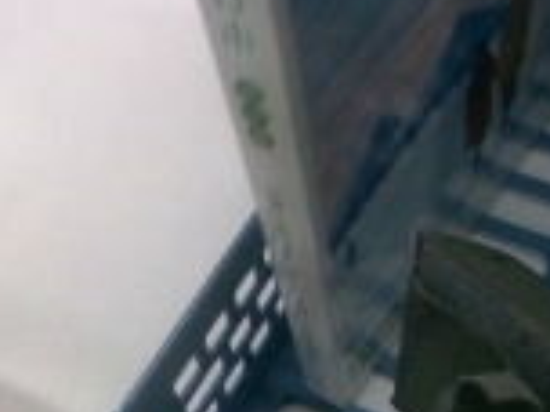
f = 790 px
Are the camera and pixel 66,5 separated by more than 9.6 inches? Yep.
What's the distance from my viewpoint to the upright book seen at 421,16? Reply in plain English. 8.1 inches or so.
Estimate how far from the lens pixel 168,402 is. Reply in plain English. Pixel 168,402 sits about 9.1 inches away.
For pixel 19,77 and pixel 428,117, whose distance to the camera is larger? Reply in plain English. Looks like pixel 19,77.
Which one is more distant from the lens: pixel 258,287 or pixel 385,9? Reply in plain English. Pixel 258,287 is more distant.
